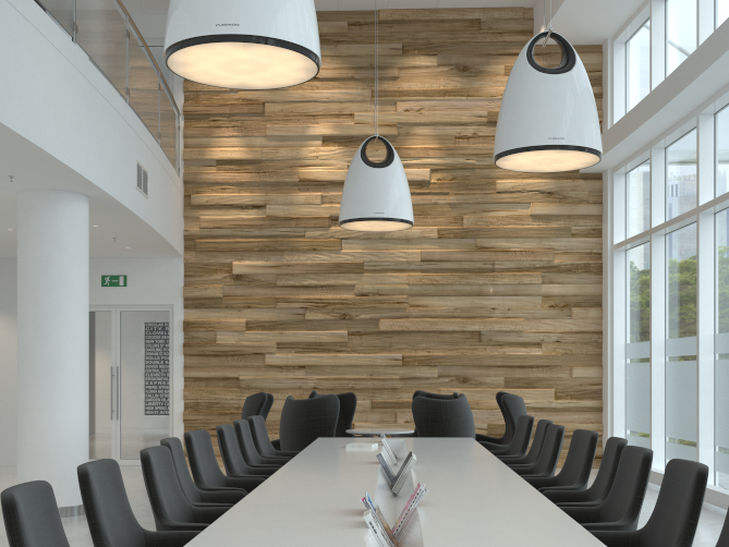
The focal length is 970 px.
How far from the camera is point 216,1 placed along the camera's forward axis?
17.2ft

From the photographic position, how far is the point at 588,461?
6.19 metres

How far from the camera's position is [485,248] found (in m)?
14.2

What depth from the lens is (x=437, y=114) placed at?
47.2 feet

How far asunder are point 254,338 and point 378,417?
2.17 m

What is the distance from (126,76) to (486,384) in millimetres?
6564

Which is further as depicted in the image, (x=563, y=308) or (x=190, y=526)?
(x=563, y=308)

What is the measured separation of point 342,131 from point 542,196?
10.1 ft

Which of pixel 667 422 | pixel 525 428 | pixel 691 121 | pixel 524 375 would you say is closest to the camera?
pixel 525 428

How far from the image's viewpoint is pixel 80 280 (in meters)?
9.40

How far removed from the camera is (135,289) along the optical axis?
47.5 ft

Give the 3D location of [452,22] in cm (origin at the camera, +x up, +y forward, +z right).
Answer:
(365, 1456, 130)

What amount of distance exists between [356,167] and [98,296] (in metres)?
5.29

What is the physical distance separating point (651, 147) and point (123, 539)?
9.81 m

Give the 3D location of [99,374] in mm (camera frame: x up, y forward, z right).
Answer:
(-1513, 14501, -3963)

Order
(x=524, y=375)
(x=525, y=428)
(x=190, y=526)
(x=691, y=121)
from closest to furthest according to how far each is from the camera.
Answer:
(x=190, y=526)
(x=525, y=428)
(x=691, y=121)
(x=524, y=375)

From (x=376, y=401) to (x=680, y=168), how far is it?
5307 mm

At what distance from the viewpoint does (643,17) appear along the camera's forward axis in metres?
13.1

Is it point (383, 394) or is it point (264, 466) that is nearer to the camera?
point (264, 466)

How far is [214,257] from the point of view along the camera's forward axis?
14431 millimetres

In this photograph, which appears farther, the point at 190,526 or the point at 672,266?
the point at 672,266

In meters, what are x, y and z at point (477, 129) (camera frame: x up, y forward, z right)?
(2.09, 14.36, 1.66)

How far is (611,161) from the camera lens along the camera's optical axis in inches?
530
